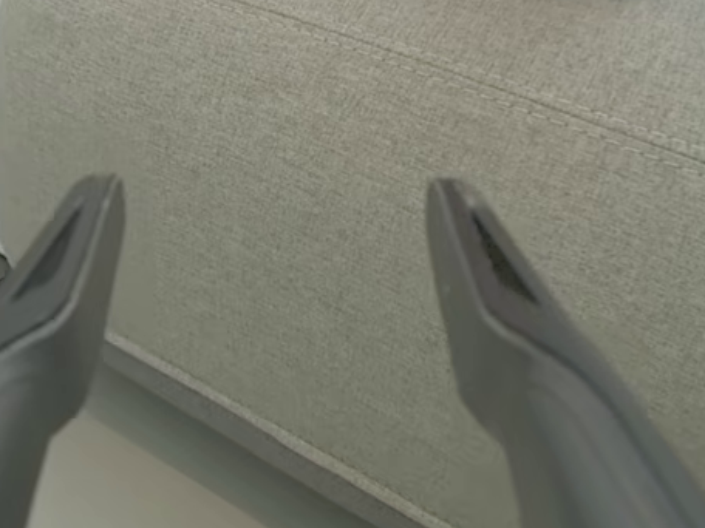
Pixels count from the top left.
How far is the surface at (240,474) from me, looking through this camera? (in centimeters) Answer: About 51.7 centimeters.
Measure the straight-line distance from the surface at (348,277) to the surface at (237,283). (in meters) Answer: About 0.060 meters.
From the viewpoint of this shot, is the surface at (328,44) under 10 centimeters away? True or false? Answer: False.
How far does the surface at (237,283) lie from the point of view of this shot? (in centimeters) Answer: About 35.4 centimeters.
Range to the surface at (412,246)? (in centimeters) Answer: About 30.4 centimeters.
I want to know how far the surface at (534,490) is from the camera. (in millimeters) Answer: About 85 millimeters.
